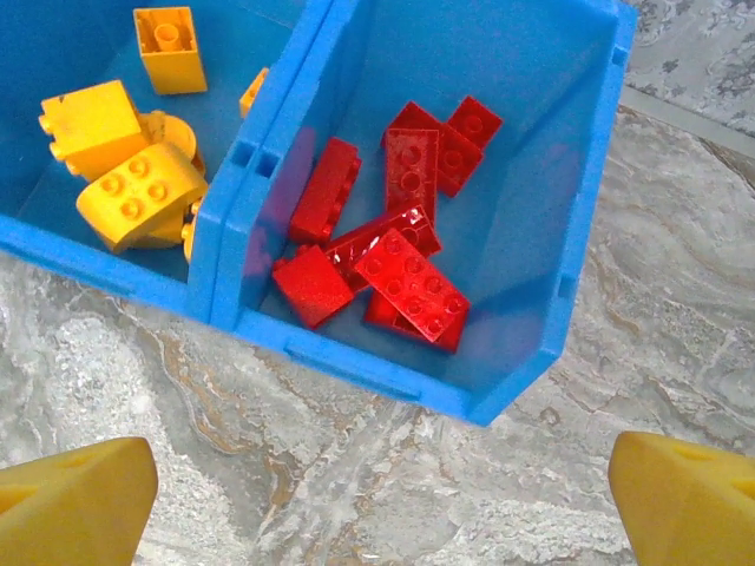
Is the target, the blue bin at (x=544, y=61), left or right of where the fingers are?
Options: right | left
right
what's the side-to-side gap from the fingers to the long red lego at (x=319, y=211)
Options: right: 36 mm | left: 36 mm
left: 36 mm
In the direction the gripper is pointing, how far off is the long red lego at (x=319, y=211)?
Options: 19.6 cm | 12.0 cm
19.6 cm
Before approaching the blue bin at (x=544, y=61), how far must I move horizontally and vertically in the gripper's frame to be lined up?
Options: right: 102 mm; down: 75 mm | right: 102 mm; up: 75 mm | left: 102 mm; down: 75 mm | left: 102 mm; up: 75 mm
right: 102 mm; up: 75 mm
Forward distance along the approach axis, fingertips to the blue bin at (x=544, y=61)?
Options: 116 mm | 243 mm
243 mm
